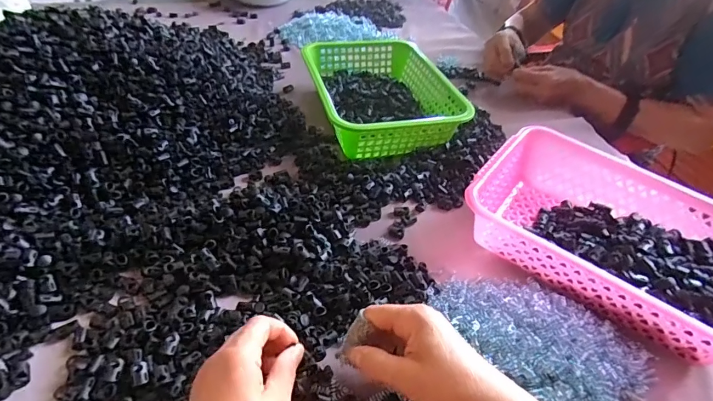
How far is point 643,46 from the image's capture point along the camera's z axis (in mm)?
861

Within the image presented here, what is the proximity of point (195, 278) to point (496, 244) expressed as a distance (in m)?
0.335

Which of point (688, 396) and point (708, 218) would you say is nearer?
point (688, 396)

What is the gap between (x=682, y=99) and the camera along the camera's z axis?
2.692ft

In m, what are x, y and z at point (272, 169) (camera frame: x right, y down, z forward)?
(-0.121, -0.045, 0.609)

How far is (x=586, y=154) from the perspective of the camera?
0.559m

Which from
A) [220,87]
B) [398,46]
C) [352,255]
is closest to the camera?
[352,255]

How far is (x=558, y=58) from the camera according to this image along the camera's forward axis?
1037 mm

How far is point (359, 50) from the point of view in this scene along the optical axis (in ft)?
2.672

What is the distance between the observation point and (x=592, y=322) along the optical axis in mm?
432

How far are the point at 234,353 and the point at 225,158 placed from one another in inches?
14.48

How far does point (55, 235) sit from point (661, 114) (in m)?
1.052

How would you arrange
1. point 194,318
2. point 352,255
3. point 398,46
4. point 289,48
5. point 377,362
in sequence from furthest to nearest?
point 289,48 > point 398,46 > point 352,255 > point 194,318 > point 377,362

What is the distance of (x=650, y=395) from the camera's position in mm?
394

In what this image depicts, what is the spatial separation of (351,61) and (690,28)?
2.102 feet

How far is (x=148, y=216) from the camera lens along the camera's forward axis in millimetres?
493

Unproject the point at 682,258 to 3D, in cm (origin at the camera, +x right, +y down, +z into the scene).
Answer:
(36.6, 6.6, 47.3)

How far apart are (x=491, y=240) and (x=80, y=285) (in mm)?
444

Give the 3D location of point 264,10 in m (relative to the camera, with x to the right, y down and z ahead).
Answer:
(-0.251, -0.521, 1.151)

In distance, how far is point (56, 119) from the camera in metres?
0.522

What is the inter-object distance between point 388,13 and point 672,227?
89.7cm

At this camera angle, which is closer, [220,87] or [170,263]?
[170,263]

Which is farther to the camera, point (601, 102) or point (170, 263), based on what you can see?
point (601, 102)
